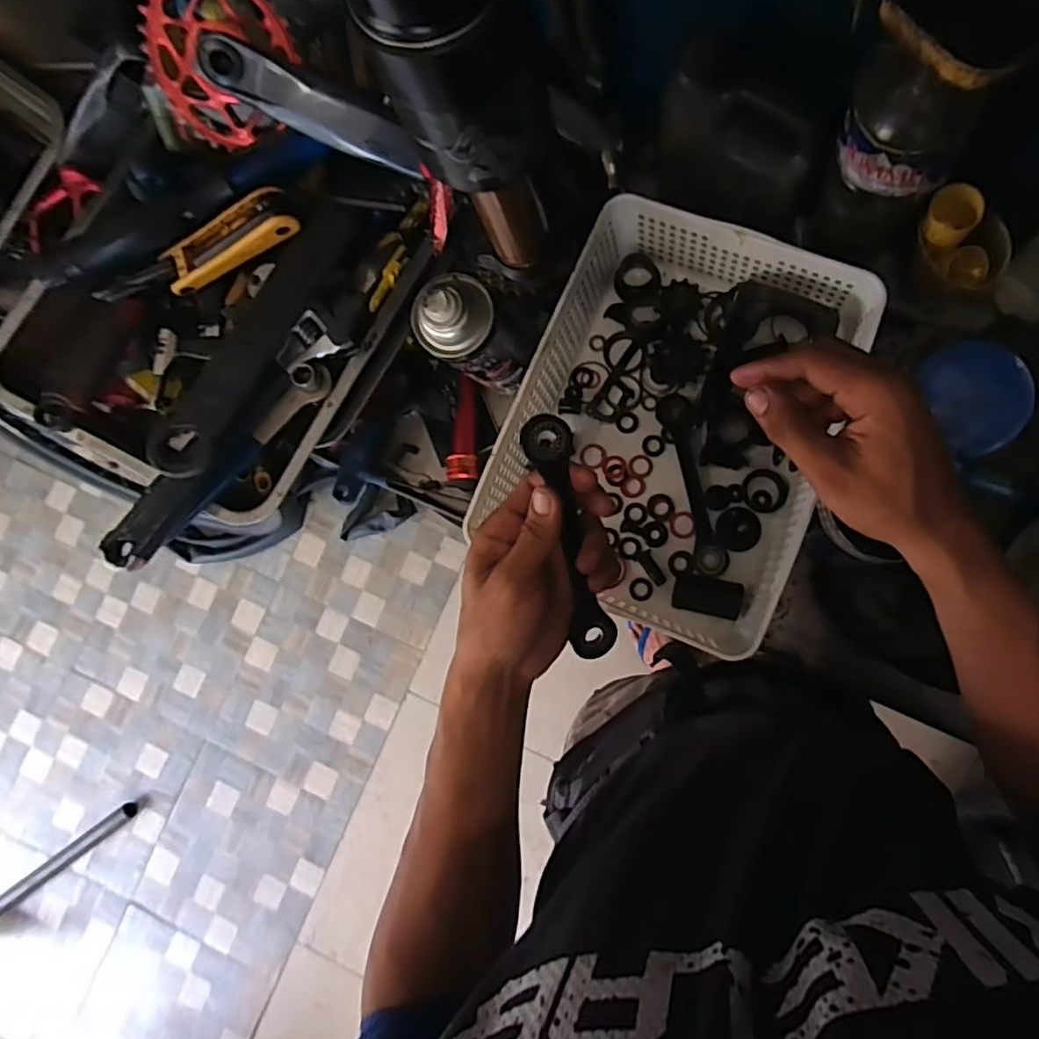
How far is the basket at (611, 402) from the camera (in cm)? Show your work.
Edge pixels: (764, 235), (616, 616)
Real size ≈ 35.3 cm
Size in pixels = √((764 − 616)² + (616 − 235)²) = 409 px
Focal length ≈ 620 px
Depth = focal length × real size ÷ size in pixels = 620 × 35.3 ÷ 409 = 53.5 cm
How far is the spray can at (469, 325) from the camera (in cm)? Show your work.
Edge pixels: (415, 297), (528, 355)
Real size ≈ 10.1 cm
Size in pixels = √((528 − 415)² + (355 − 297)²) = 127 px
Depth = focal length × real size ÷ size in pixels = 620 × 10.1 ÷ 127 = 49.3 cm
